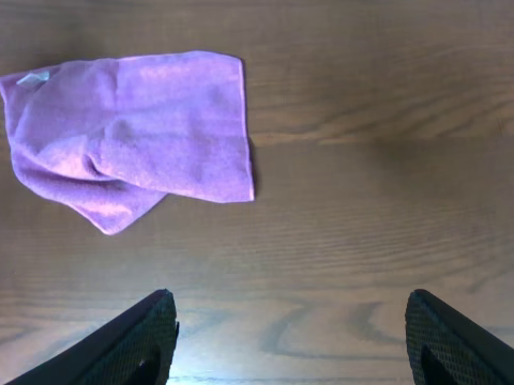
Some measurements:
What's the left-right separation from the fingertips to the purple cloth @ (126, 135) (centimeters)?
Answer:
Estimate: 16.6cm to the left.
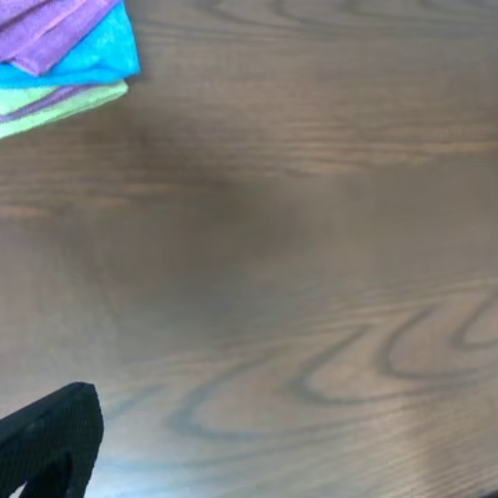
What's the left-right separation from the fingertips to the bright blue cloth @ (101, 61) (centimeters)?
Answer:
Estimate: 18.3cm to the left.
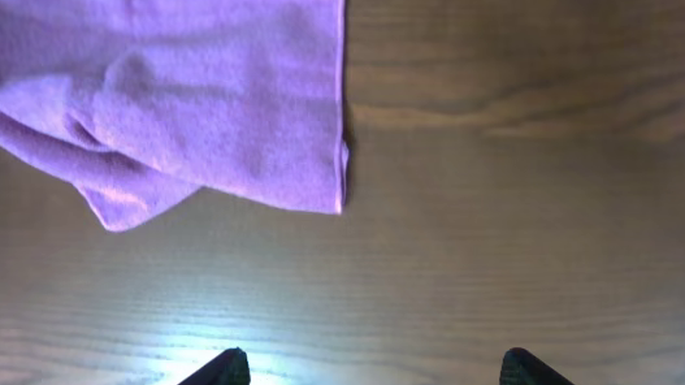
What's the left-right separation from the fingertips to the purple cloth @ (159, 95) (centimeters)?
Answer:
Estimate: 12.9cm to the left.
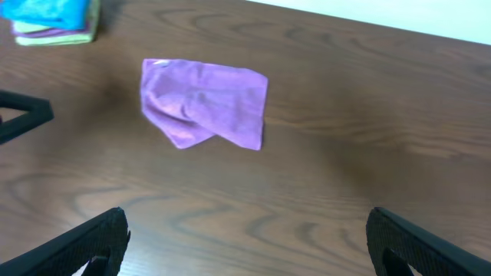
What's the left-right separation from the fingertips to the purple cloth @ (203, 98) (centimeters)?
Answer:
Estimate: 8.1cm to the left.
